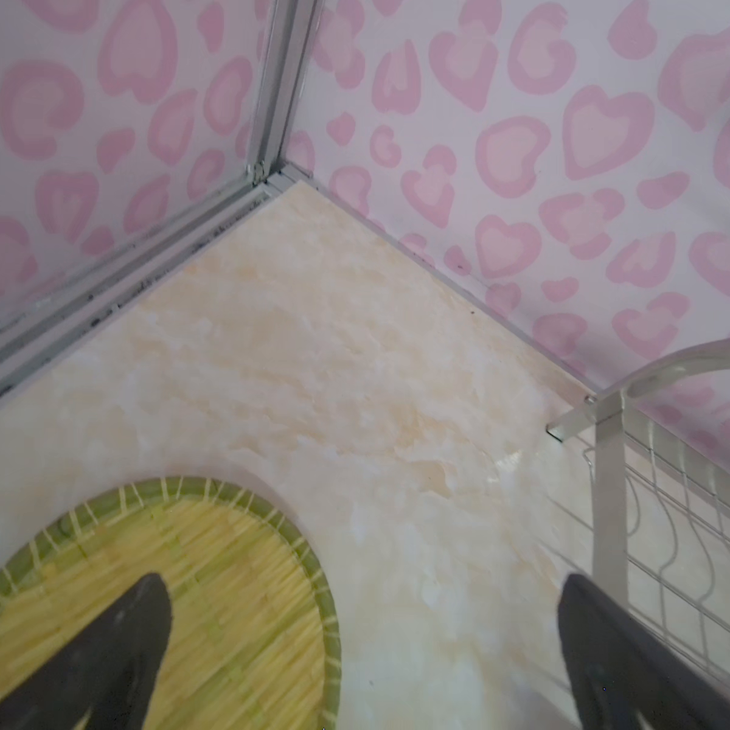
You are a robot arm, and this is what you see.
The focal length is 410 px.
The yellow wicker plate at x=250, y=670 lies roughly 6.9 inches from the fingertips.
